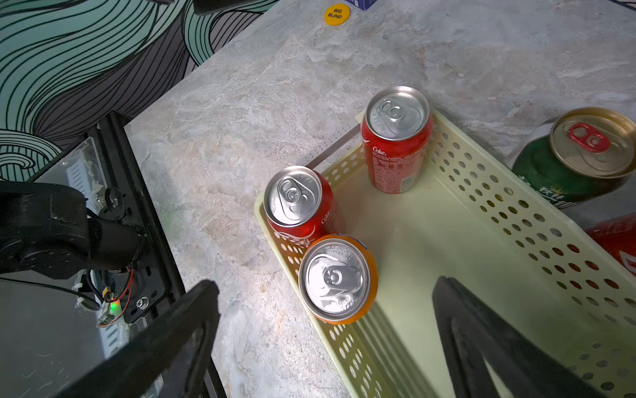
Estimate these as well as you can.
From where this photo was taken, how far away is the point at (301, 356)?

It's 25.5 centimetres away.

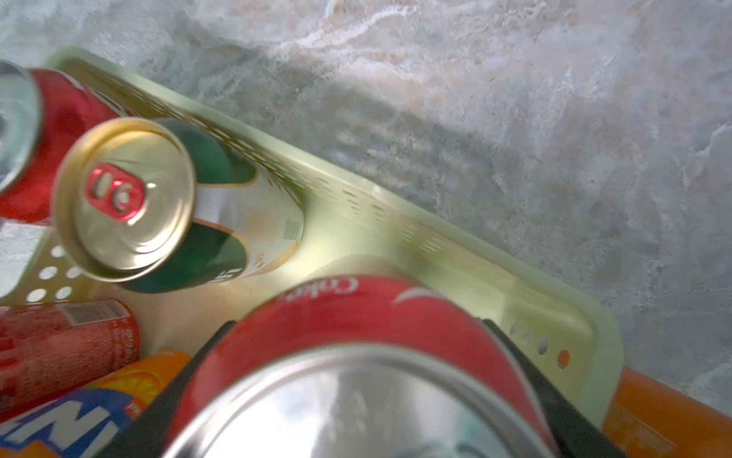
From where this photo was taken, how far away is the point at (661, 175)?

It's 20.6 centimetres away.

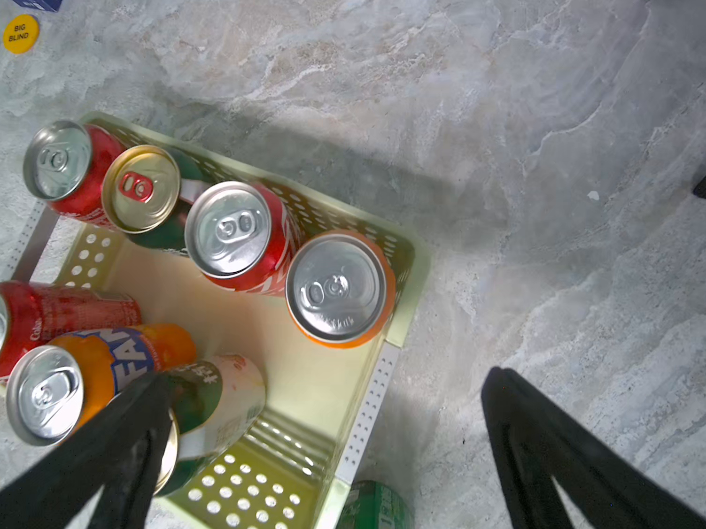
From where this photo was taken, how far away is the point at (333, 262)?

It's 17.5 centimetres away.

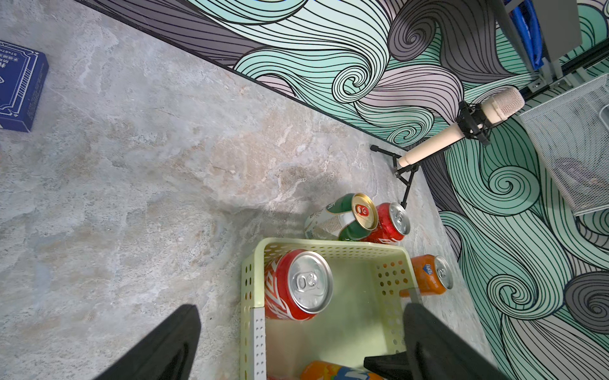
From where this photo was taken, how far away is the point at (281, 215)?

It's 36.2 centimetres away.

